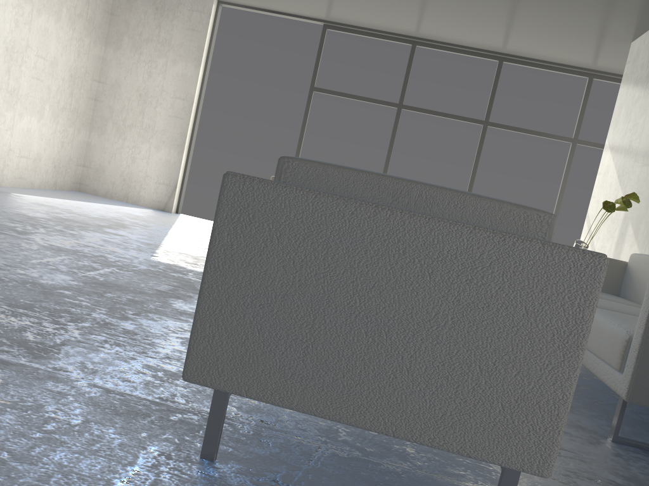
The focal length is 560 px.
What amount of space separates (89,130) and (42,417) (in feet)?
20.0

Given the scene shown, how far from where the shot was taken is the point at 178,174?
21.3 feet

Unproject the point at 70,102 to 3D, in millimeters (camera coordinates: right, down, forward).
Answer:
(-2785, -1537, 6152)

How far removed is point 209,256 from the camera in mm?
1121

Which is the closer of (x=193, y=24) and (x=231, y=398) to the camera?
(x=231, y=398)

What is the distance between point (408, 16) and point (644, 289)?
143 inches

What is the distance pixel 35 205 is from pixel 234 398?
3781 mm

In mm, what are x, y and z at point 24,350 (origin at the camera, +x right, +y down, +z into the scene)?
(-817, 293, 1531)

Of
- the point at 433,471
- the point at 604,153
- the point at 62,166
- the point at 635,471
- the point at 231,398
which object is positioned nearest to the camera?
the point at 433,471

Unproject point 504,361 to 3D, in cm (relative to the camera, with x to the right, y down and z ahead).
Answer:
(34, 22, 106)

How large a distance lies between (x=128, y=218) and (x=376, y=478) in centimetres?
434

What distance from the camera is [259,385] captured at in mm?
1121

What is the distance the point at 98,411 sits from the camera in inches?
50.2

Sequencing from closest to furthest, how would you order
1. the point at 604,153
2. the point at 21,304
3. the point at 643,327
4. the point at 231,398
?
1. the point at 231,398
2. the point at 643,327
3. the point at 21,304
4. the point at 604,153

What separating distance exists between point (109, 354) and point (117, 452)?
57cm

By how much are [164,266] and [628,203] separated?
2885 millimetres

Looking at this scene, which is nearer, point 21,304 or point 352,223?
point 352,223

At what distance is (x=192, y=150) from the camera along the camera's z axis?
664 cm

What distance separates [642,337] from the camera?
5.83ft

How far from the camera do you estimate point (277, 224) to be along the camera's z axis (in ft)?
3.60

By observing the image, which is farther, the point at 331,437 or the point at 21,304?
the point at 21,304

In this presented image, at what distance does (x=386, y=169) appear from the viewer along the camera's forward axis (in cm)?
635

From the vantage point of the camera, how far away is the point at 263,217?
1.10 meters
